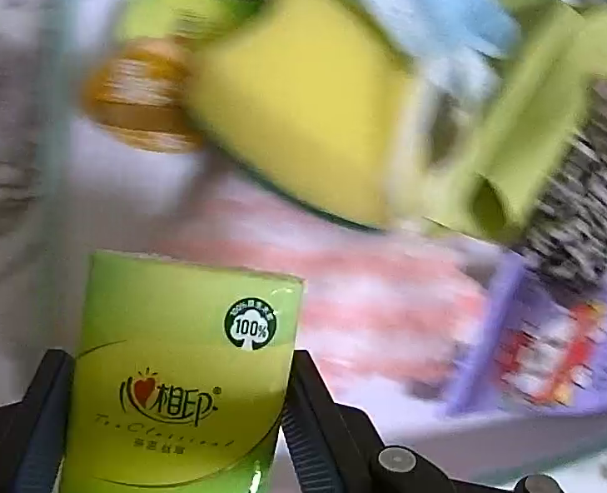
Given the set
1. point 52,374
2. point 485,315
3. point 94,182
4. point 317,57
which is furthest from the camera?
point 94,182

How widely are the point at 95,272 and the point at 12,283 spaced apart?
102mm

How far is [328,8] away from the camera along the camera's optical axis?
15.7 centimetres

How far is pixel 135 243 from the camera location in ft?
0.606

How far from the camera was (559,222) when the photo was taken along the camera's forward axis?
18.4cm

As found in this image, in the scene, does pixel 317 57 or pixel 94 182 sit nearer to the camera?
pixel 317 57

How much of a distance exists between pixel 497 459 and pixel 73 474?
162 millimetres

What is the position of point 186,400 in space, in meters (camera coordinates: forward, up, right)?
(0.099, -0.032, -0.023)

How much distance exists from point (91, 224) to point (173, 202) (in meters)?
0.033

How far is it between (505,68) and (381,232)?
0.280ft

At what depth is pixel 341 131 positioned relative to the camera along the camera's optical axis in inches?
5.47

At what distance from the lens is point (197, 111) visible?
0.146m

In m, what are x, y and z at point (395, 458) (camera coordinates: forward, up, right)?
(0.083, -0.036, 0.017)

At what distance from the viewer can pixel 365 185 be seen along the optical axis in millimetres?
142

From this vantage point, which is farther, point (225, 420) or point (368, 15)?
point (368, 15)

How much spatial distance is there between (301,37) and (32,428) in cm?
12.7

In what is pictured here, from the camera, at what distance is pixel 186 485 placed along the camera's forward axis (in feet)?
0.318

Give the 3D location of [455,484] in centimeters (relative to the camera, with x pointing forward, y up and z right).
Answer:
(8.1, -4.1, 2.9)

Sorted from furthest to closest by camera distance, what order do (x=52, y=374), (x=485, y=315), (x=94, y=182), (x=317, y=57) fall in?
1. (x=94, y=182)
2. (x=485, y=315)
3. (x=317, y=57)
4. (x=52, y=374)

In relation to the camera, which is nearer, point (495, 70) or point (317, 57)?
point (317, 57)

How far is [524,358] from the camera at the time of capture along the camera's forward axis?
166 mm

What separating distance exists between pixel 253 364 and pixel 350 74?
92 millimetres

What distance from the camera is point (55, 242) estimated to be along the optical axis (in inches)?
7.18
